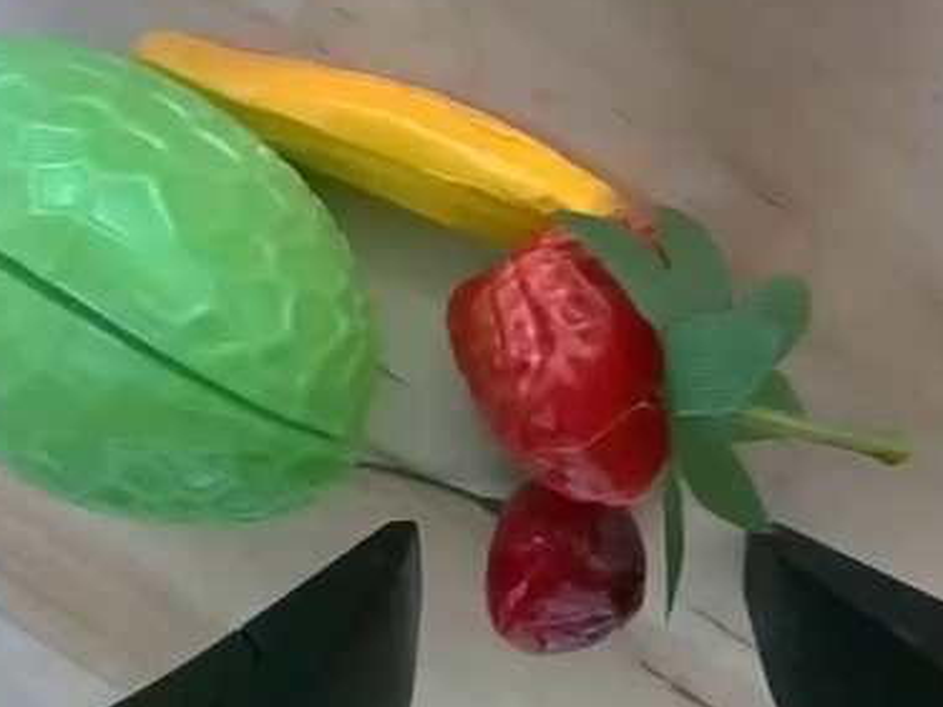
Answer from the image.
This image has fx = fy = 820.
**Planning a pinch grasp on the leafy strawberry: how wide is it? Reply in plain English.**
The breadth of the leafy strawberry is about 2.0 cm.

**Which one is closer to the lens, the lime-green fruit or the small red berry, in this image? Reply in plain English.**
Of the lime-green fruit and the small red berry, the lower depth value goes to the lime-green fruit.

**what depth is the leafy strawberry at
Reply in plain English.**
The leafy strawberry is at a depth of 8.2 cm.

**I want to know how far the yellow banana is from the camera. Reply in plain English.**
The camera sees the yellow banana at a depth of 9.8 cm.

